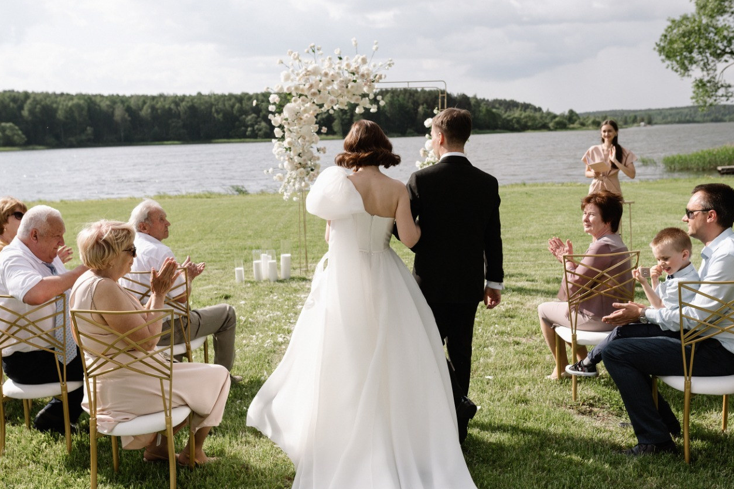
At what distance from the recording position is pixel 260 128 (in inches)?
474

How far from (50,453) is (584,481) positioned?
3445mm

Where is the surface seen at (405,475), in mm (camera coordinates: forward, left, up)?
(3561, -220, -1302)

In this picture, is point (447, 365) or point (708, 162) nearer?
point (447, 365)

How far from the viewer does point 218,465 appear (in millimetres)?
4050

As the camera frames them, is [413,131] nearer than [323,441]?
No

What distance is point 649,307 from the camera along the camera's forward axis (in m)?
4.01

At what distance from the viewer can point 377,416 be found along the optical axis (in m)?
3.65

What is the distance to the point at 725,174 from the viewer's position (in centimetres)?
2757

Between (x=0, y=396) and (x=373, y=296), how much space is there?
262 centimetres

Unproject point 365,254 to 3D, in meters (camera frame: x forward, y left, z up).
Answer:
(3.86, 0.01, -0.06)

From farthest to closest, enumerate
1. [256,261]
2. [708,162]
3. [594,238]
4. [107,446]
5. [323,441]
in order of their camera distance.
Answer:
[708,162] > [256,261] > [594,238] > [107,446] > [323,441]

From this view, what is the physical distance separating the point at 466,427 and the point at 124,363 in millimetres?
2248

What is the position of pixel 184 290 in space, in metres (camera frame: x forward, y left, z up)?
(5.40, 1.56, -0.39)

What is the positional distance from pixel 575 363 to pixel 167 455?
3.04 metres

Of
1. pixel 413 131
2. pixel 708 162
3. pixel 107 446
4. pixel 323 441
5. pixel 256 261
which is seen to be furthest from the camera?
pixel 708 162

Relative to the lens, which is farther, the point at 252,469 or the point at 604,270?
the point at 604,270

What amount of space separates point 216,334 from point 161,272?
2.10 metres

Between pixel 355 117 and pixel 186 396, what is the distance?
7974 millimetres

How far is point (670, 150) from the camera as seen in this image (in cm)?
5261

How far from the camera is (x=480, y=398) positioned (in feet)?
16.7

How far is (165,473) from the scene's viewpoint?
396cm

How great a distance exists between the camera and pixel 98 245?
354 centimetres
